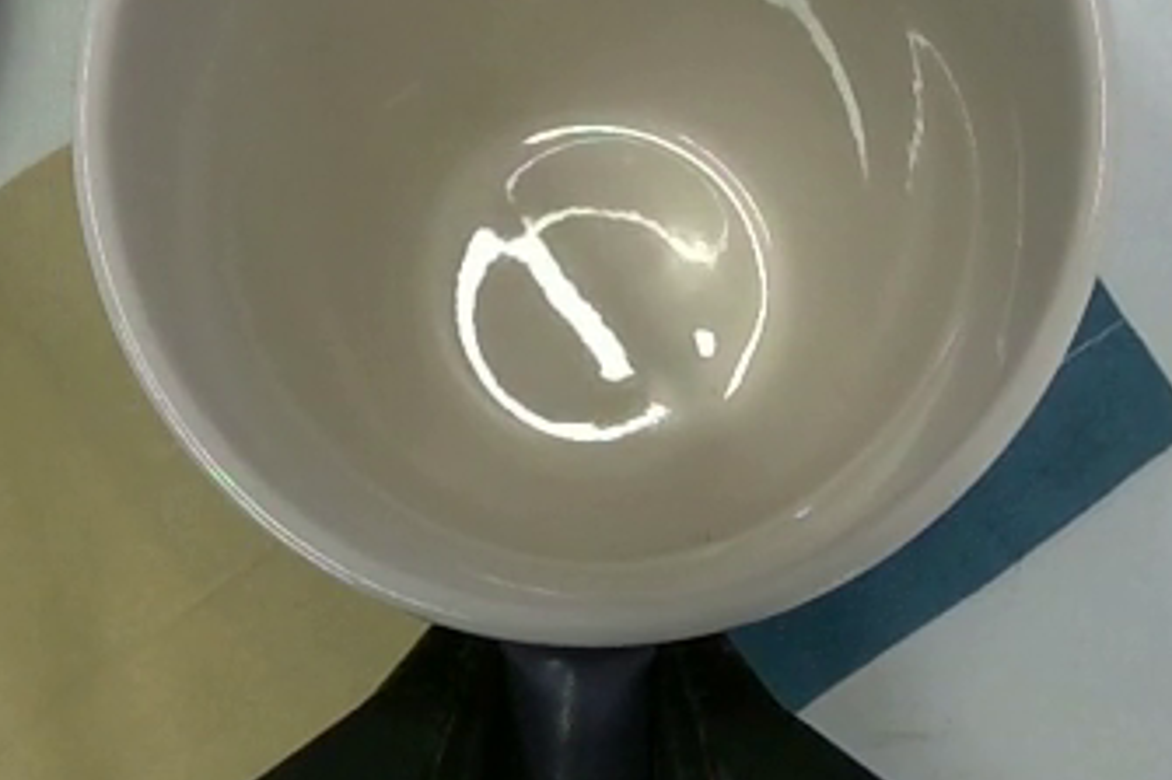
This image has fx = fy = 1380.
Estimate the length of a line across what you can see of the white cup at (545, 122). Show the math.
Real size ≈ 7.9 cm
Endpoints: (82, 122), (1103, 122)
Size in pixels = 1103 - 82 = 1021 px
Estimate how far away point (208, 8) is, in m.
0.114
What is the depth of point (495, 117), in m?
0.148
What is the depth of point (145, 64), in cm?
10.8
